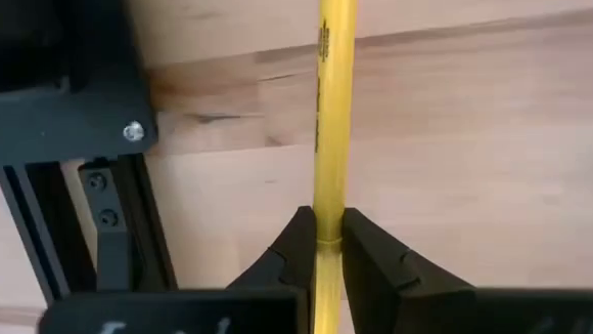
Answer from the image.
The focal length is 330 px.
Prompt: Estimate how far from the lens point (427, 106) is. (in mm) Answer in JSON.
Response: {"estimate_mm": 148}

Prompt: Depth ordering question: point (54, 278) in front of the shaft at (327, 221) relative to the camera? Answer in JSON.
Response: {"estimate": false}

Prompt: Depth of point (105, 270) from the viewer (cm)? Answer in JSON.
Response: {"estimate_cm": 16.1}

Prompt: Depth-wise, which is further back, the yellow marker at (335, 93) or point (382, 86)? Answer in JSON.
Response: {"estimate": "point (382, 86)"}

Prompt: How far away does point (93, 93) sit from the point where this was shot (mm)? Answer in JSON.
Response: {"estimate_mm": 146}

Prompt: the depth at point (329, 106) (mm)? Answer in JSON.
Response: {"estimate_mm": 87}

